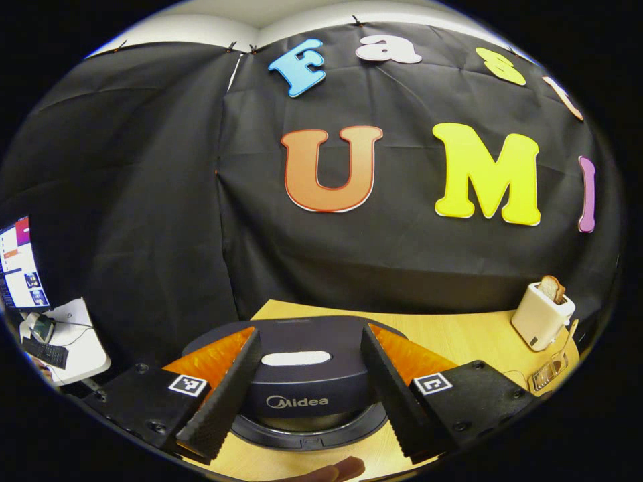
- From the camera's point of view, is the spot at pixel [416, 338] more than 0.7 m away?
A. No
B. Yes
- A.
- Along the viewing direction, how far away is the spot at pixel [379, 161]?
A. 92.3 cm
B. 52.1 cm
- B.
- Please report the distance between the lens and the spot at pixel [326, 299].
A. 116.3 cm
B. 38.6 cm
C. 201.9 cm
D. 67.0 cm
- D.
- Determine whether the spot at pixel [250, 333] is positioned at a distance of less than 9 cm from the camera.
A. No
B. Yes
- A.
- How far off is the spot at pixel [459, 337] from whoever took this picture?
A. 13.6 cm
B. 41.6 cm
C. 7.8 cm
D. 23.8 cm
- B.
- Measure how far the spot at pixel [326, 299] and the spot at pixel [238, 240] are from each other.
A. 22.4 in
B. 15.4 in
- B.
